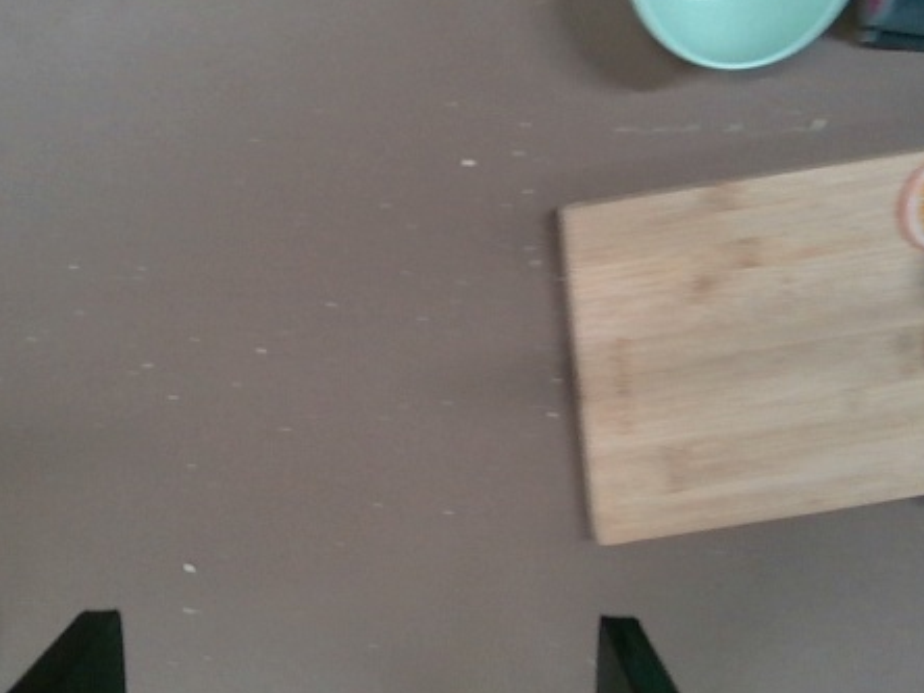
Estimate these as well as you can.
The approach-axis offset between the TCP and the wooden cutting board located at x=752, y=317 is 13.6 inches.
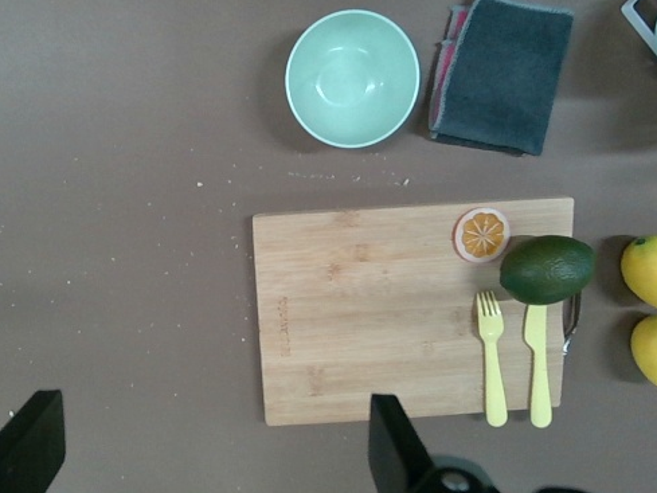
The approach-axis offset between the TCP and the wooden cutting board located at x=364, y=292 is 14.6 inches.
